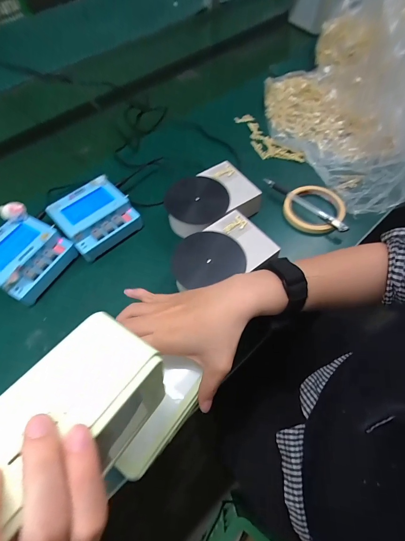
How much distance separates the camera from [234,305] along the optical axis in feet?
0.879

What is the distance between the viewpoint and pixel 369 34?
0.593 m

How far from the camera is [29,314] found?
0.383m

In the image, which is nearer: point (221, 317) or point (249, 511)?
point (221, 317)

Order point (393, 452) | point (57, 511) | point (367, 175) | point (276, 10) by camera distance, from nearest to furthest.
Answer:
point (57, 511)
point (393, 452)
point (367, 175)
point (276, 10)

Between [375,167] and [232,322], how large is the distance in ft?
1.357

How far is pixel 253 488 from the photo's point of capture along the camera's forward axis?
852mm

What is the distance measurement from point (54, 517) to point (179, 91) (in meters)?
1.025

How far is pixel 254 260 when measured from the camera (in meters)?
0.378

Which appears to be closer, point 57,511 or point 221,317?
point 57,511

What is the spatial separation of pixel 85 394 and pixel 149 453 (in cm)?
15.5

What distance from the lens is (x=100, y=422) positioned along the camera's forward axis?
145 mm

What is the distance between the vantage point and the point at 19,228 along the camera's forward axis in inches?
15.93

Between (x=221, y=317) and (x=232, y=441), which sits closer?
(x=221, y=317)

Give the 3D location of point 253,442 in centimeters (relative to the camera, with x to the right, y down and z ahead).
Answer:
(16.8, 57.4, 92.9)

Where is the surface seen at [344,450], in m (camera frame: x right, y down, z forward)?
(0.186, 0.235, 0.365)

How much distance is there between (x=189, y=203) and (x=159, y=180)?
12.5 centimetres

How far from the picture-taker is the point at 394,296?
0.308 m

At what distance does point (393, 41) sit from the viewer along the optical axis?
0.521 meters

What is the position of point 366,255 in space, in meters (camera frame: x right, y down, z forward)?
(0.188, -0.017, 0.319)

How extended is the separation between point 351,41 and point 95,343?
0.842 m

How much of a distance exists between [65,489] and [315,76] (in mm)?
745

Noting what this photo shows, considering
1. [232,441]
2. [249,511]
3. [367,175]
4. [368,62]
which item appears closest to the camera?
[367,175]
